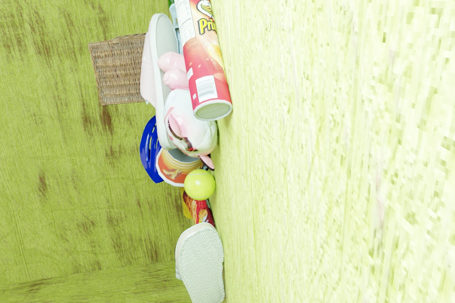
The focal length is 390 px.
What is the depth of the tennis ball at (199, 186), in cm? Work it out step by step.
Edges: (184, 184), (216, 184)
Actual size across the view: about 6.7 cm
Apparent size = 216 - 184 = 32 px
Depth = focal length * actual size / apparent size = 390 * 6.7 / 32 = 81.7 cm
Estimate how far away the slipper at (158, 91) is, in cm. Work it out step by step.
Edges: (164, 13), (161, 146)
Actual size across the view: about 26.8 cm
Apparent size = sqrt((164 - 161)^2 + (146 - 13)^2) = 133 px
Depth = focal length * actual size / apparent size = 390 * 26.8 / 133 = 78.6 cm
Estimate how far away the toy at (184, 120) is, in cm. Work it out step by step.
Edges: (159, 58), (213, 170)
Actual size across the view: about 21.8 cm
Apparent size = sqrt((213 - 159)^2 + (170 - 58)^2) = 124 px
Depth = focal length * actual size / apparent size = 390 * 21.8 / 124 = 68.6 cm
